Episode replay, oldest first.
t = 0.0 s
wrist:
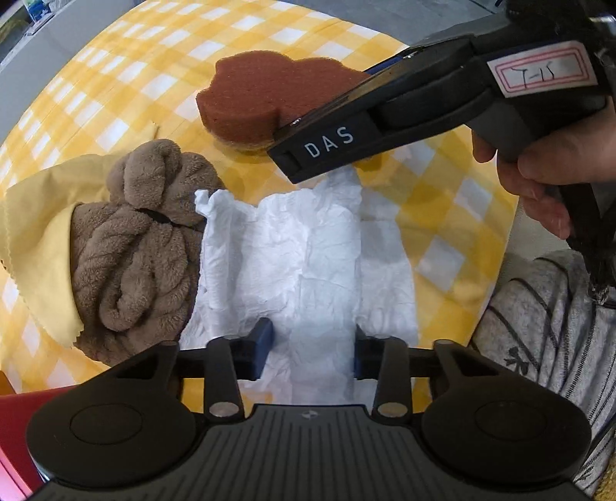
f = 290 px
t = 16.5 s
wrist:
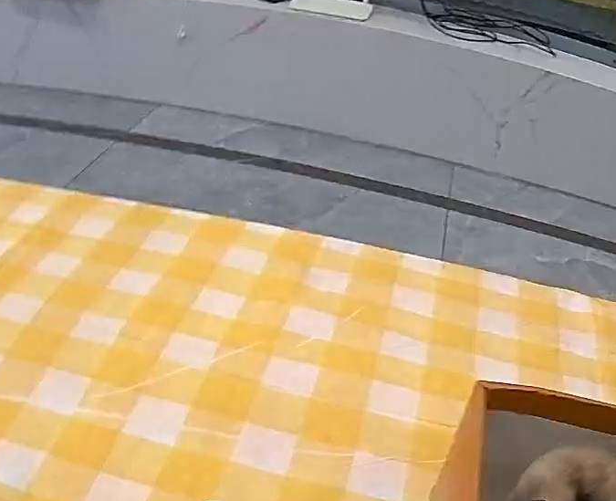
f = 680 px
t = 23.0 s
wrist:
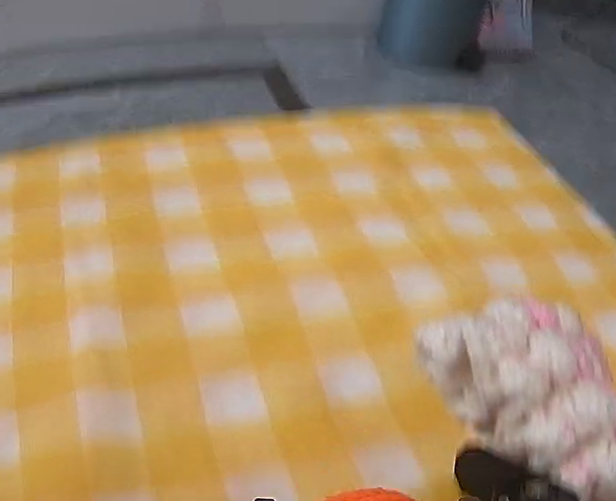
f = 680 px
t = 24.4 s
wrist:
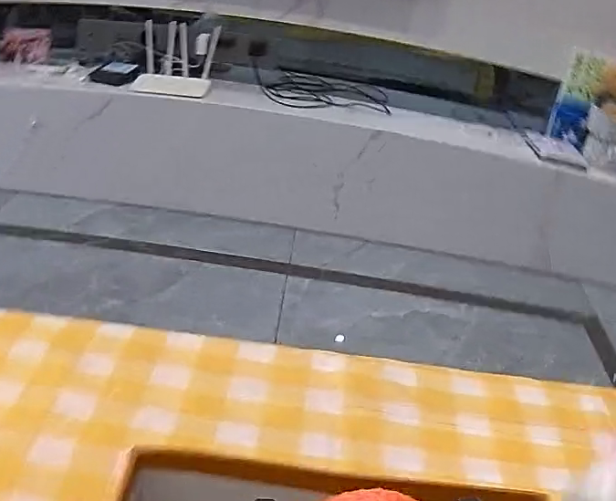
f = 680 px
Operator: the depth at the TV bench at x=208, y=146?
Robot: roughly 1578 millimeters
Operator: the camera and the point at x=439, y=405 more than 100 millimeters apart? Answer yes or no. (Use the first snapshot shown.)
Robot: no
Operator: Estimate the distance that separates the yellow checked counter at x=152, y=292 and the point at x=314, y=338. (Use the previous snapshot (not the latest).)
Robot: roughly 88 millimeters
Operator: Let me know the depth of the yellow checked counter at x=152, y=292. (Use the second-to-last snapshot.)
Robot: roughly 349 millimeters
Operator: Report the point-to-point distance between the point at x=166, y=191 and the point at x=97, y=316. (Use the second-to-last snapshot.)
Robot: roughly 113 millimeters
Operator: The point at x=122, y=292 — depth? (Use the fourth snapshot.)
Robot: roughly 1303 millimeters
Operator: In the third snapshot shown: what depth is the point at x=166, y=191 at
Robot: roughly 418 millimeters
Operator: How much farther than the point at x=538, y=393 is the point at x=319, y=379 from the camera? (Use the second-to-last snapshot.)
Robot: roughly 133 millimeters
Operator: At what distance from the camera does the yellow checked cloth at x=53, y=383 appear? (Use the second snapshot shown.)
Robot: roughly 364 millimeters
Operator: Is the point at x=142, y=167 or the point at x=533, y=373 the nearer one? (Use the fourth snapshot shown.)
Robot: the point at x=533, y=373
